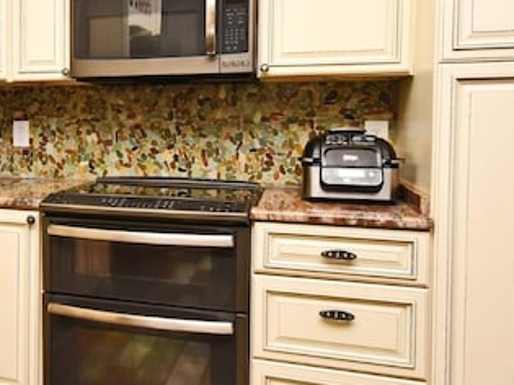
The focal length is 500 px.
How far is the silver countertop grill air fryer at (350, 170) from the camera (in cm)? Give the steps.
Edges: (301, 165), (400, 165)
Actual size ≈ 35.1 cm
Size in pixels = 400 − 301 = 99 px
Distance = focal length × actual size ÷ size in pixels = 500 × 35.1 ÷ 99 = 177.3 cm
